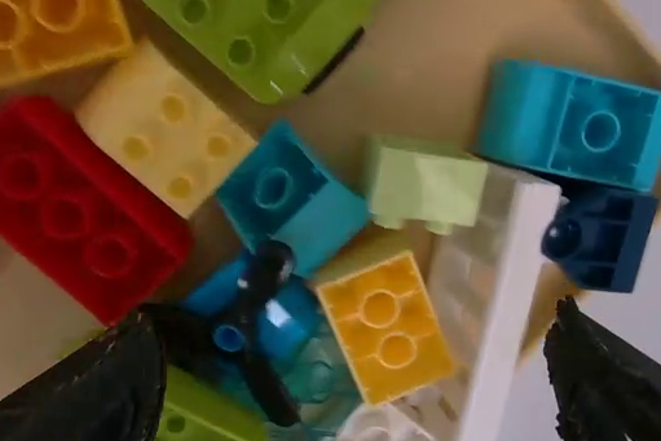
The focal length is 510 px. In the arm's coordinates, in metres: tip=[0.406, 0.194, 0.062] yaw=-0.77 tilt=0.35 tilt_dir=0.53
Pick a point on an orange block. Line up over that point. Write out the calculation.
Orange block: at (17, 21)
Where the gripper would land: (326, 247)
Error right in the image ≈ -0.084 m
Error up in the image ≈ 0.068 m
Image right, in the arm's axes = (cos(yaw), sin(yaw)) = (cos(-0.77), sin(-0.77)) = (0.718, -0.696)
Image up, in the arm's axes = (-sin(yaw), cos(yaw)) = (0.696, 0.718)
Move = error right × image right + error up × image up = -0.084 × (0.718, -0.696) + 0.068 × (0.696, 0.718) = (-0.013, 0.107) m
Target = tip + move = (0.406, 0.194) + (-0.013, 0.107) = (0.393, 0.301) m
Distance to move = √((-0.013)² + 0.107²) = 0.108 m
Lined up before moving (within 0.02 m)? 0.108 ≥ 0.02, so no
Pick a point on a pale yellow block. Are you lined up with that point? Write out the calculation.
Pale yellow block: at (166, 128)
Where the gripper would land: (326, 247)
Error right in the image ≈ -0.046 m
Error up in the image ≈ 0.037 m
Image right, in the arm's axes = (cos(yaw), sin(yaw)) = (cos(-0.77), sin(-0.77)) = (0.718, -0.696)
Image up, in the arm's axes = (-sin(yaw), cos(yaw)) = (0.696, 0.718)
Move = error right × image right + error up × image up = -0.046 × (0.718, -0.696) + 0.037 × (0.696, 0.718) = (-0.007, 0.059) m
Target = tip + move = (0.406, 0.194) + (-0.007, 0.059) = (0.399, 0.253) m
Distance to move = √((-0.007)² + 0.059²) = 0.059 m
Lined up (within 0.02 m)? 0.059 ≥ 0.02, so no
